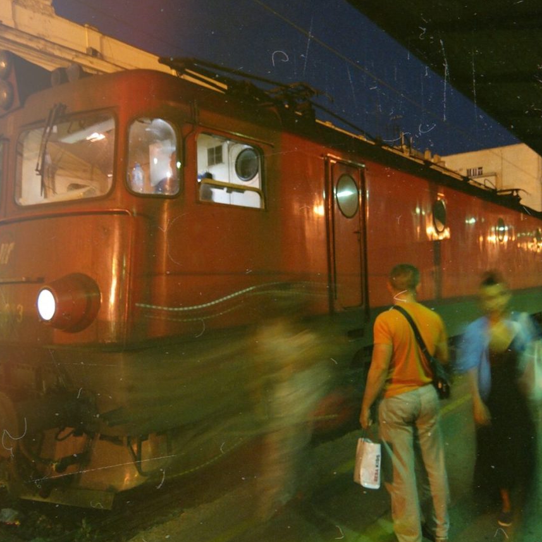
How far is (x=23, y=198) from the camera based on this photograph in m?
4.72

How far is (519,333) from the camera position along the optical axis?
351 centimetres

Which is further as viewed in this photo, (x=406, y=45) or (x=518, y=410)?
(x=406, y=45)

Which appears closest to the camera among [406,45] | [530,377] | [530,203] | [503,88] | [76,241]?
[530,377]

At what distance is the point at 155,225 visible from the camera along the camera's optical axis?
4145 millimetres

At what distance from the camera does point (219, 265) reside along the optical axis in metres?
4.57

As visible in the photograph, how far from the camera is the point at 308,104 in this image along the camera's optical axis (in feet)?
19.4

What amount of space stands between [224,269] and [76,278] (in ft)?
4.08

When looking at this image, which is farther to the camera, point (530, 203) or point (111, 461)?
point (530, 203)

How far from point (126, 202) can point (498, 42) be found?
21.4 feet

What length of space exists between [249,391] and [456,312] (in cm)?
538

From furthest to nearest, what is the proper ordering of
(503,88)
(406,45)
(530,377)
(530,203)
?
(530,203)
(503,88)
(406,45)
(530,377)

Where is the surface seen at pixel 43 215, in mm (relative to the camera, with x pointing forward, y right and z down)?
(4378, -1869, -451)

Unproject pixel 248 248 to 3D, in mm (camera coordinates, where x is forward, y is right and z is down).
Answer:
(4846, -208, -207)

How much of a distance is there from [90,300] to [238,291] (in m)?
1.33

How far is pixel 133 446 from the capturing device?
163 inches

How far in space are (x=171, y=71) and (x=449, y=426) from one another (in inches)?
545

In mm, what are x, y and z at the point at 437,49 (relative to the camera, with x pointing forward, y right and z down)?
(7852, 2447, -3248)

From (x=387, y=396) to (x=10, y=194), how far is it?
3.73 m

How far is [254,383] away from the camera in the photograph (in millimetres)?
4706

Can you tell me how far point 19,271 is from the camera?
4478 millimetres

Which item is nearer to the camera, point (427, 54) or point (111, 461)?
point (111, 461)

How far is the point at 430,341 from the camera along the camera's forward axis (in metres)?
3.54
